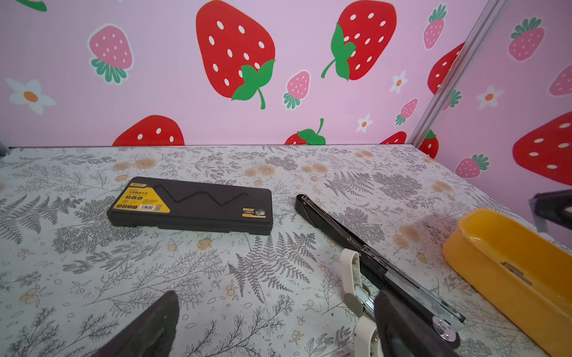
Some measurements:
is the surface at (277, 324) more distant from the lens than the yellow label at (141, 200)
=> No.
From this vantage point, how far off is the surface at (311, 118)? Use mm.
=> 613 millimetres.
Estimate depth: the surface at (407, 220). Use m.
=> 0.427 metres.
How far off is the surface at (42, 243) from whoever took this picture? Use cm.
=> 26.9 centimetres.
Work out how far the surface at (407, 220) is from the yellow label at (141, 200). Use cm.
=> 50.9 centimetres.
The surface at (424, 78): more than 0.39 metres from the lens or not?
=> Yes.
